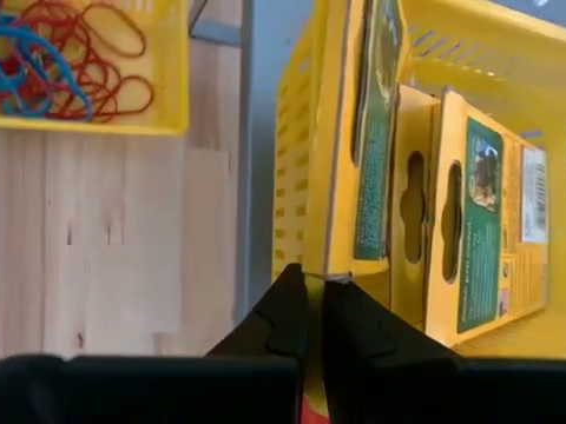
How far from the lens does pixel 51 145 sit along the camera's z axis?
0.27m

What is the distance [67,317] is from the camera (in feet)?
0.89

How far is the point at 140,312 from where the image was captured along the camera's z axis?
0.959ft

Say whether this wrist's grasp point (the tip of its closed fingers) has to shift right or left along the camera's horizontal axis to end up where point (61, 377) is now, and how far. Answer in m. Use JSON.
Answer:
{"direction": "left", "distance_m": 0.027}

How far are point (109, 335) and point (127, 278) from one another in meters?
0.04

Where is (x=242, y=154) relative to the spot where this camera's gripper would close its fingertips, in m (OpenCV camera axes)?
(-0.025, -0.045, 0.064)

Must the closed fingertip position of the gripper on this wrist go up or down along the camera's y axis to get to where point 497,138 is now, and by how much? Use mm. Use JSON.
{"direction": "up", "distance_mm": 54}

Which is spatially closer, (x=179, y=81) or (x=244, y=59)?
(x=244, y=59)

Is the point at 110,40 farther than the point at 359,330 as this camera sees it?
Yes

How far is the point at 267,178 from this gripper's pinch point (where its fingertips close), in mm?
73

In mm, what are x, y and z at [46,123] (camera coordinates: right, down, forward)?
(-138, -52, 217)

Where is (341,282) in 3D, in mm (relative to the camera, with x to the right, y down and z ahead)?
(14, 16, 90)

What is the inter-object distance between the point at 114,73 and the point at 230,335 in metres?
0.28

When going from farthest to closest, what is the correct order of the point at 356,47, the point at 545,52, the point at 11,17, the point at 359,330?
1. the point at 11,17
2. the point at 545,52
3. the point at 356,47
4. the point at 359,330

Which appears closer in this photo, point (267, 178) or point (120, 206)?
point (267, 178)

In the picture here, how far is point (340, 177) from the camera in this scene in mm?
94

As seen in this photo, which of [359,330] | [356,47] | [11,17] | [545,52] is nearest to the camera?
[359,330]

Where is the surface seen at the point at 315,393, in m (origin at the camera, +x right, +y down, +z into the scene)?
(0.007, 0.042, 0.087)

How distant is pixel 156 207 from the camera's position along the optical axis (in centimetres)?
29.9

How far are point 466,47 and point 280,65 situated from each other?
0.08 metres

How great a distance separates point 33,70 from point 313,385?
0.866ft

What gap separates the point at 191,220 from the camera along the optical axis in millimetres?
311

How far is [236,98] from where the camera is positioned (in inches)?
12.97

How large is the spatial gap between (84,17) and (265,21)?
179 mm

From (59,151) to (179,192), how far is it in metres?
0.09

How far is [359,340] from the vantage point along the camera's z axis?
6.4 cm

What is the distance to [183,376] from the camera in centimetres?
3.4
